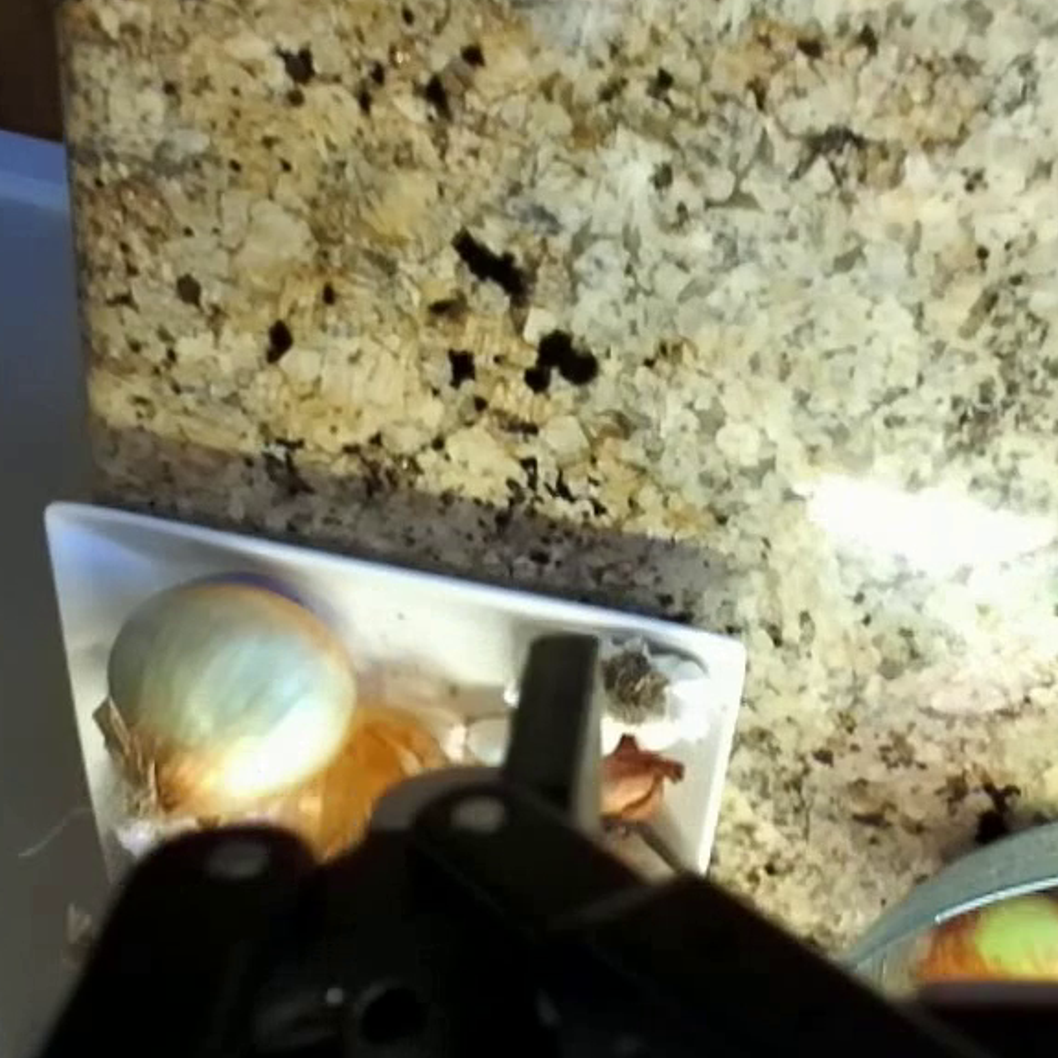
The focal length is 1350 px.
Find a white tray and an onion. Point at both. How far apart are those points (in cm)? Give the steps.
White tray: at (444, 624), depth ~ 52.3 cm
Onion: at (232, 689), depth ~ 48.2 cm
Offset across the image ~ 7.0 cm
Depth offset = 52.3 - 48.2 = 4.1 cm
Straight-line distance = sqrt(offset across the image**2 + depth offset**2) = sqrt(7.0**2 + 4.1**2) = 8.1 cm
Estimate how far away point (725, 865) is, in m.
0.60
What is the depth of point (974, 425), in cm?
46.7
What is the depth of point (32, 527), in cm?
93.3
